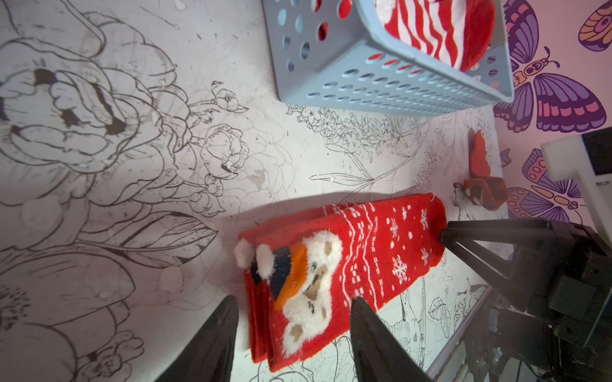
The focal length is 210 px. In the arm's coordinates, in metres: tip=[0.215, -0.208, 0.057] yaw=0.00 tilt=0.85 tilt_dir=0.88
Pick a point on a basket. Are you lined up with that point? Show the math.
Basket: at (360, 70)
Spot straight below the gripper: (273, 296)
Error right in the picture ≈ 0.034 m
Error up in the picture ≈ 0.114 m
Picture right, in the arm's axes = (cos(yaw), sin(yaw)) = (cos(0.00), sin(0.00)) = (1.000, 0.000)
Picture up, in the arm's axes = (-sin(yaw), cos(yaw)) = (0.000, 1.000)
Move = error right · picture right + error up · picture up = 0.034 · (1.000, 0.000) + 0.114 · (0.000, 1.000) = (0.034, 0.114) m
Target = tip + move = (0.215, -0.208) + (0.034, 0.114) = (0.249, -0.094) m
Distance to move = √(0.034² + 0.114²) = 0.119 m
Lined up (within 0.02 m)? 0.119 ≥ 0.02, so no
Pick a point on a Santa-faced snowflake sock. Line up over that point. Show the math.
Santa-faced snowflake sock: at (362, 251)
Spot straight below the gripper: (273, 296)
Error right in the picture ≈ 0.087 m
Error up in the picture ≈ 0.014 m
Picture right, in the arm's axes = (cos(yaw), sin(yaw)) = (cos(0.00), sin(0.00)) = (1.000, 0.000)
Picture up, in the arm's axes = (-sin(yaw), cos(yaw)) = (0.000, 1.000)
Move = error right · picture right + error up · picture up = 0.087 · (1.000, 0.000) + 0.014 · (0.000, 1.000) = (0.087, 0.014) m
Target = tip + move = (0.215, -0.208) + (0.087, 0.014) = (0.302, -0.194) m
Distance to move = √(0.087² + 0.014²) = 0.088 m
Already lined up (within 0.02 m)? 0.088 ≥ 0.02, so no
